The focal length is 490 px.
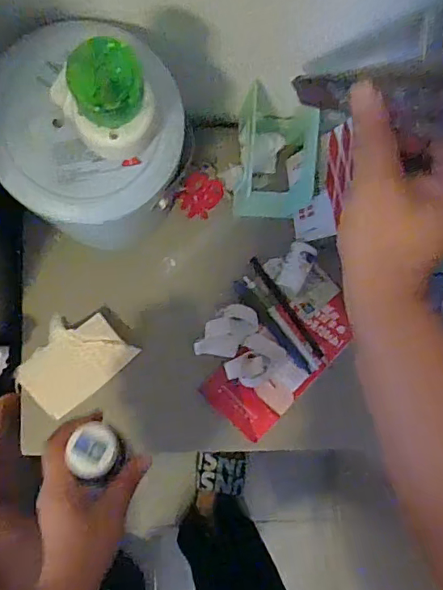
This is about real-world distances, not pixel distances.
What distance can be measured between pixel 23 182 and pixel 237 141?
0.930ft

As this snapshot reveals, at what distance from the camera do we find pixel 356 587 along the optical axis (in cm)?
103.6

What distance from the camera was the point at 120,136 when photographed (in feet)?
1.071

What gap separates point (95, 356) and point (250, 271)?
20.5cm

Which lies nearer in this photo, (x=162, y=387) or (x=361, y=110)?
(x=361, y=110)

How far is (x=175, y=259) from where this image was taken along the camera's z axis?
572 millimetres

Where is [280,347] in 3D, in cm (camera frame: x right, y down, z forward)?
(7.0, 6.3, 57.8)

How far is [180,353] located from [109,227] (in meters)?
0.167

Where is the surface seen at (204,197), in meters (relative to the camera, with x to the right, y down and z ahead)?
(-0.021, -0.115, 0.574)

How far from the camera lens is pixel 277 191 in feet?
1.887

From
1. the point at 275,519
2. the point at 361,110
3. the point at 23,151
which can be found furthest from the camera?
the point at 275,519

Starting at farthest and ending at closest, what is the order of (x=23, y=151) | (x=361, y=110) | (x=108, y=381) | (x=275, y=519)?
1. (x=275, y=519)
2. (x=108, y=381)
3. (x=23, y=151)
4. (x=361, y=110)

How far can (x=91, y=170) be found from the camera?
1.182ft

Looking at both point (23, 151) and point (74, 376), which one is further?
point (74, 376)

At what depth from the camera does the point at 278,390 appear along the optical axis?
581 millimetres

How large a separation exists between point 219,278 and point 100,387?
0.611 ft

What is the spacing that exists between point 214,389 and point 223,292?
0.116 metres

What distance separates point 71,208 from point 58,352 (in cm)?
23.7

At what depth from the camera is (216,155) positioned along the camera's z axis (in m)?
0.567

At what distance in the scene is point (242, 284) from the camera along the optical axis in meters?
0.575

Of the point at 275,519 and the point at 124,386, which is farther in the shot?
the point at 275,519

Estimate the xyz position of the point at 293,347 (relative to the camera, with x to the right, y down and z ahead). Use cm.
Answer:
(8.4, 6.2, 57.9)

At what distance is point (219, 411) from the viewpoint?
0.576 m
